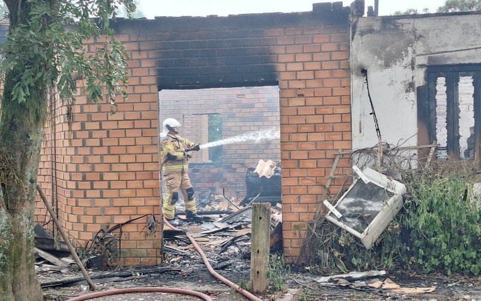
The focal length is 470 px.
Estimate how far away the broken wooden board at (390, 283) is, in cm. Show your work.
Endpoints: (381, 287), (400, 287)
Actual span: about 21.6 cm
Span in the image = 400 - 381 = 19 px
Depth = focal length * actual span / span in the image = 470 * 21.6 / 19 = 534.3 cm
